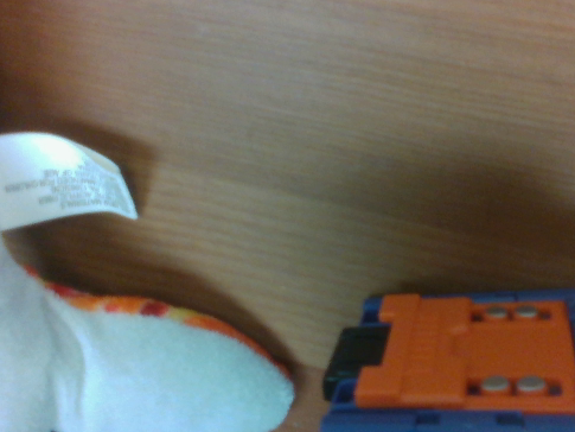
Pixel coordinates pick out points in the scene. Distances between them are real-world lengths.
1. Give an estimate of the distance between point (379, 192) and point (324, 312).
Roughly 3.1 cm.
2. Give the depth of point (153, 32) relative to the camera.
Roughly 14.3 cm.
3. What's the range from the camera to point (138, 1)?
Roughly 14.1 cm.
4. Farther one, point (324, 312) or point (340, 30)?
Point (324, 312).
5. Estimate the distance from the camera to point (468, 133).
Roughly 13.5 cm.
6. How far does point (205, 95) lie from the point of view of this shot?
Roughly 14.7 cm.
